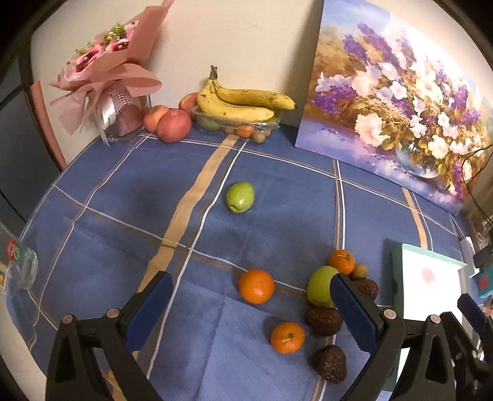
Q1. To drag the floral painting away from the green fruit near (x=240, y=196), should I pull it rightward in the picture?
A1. yes

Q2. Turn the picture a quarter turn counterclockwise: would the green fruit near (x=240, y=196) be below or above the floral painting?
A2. below

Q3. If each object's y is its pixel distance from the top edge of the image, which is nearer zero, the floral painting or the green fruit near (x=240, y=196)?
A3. the floral painting

